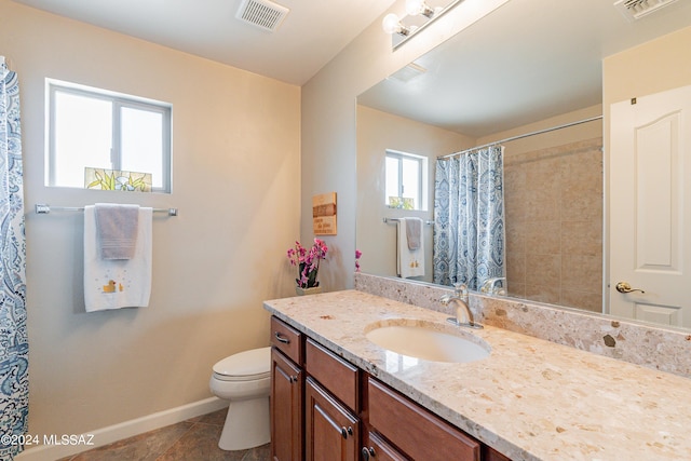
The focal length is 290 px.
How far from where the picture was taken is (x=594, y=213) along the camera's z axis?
0.89 meters

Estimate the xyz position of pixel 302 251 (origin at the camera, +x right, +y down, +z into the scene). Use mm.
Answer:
(-326, 157, 2225)

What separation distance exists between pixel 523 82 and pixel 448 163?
15.6 inches

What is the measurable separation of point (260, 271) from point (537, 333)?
183cm

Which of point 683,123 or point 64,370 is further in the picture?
point 64,370

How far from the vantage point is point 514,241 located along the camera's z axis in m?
1.10

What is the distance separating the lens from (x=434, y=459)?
619 millimetres

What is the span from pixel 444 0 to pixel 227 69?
1543 millimetres

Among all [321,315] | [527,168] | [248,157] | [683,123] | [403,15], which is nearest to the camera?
[683,123]

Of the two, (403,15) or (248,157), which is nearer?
(403,15)

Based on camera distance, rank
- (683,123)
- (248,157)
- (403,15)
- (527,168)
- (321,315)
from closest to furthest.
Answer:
(683,123)
(527,168)
(321,315)
(403,15)
(248,157)

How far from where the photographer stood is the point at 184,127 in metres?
1.97

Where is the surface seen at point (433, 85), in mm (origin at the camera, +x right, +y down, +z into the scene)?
(425, -699, 1407)

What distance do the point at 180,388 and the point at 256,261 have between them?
0.96 meters

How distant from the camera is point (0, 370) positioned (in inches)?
54.8

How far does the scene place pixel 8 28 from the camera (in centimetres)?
152

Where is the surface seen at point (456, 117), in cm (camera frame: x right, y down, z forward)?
(50, -51, 131)

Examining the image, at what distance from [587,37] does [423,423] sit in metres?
1.22

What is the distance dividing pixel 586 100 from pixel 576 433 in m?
0.93

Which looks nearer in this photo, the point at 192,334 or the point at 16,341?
the point at 16,341

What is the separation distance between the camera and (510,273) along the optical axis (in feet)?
3.59

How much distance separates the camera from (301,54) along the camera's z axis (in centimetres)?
200

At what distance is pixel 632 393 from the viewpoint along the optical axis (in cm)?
63
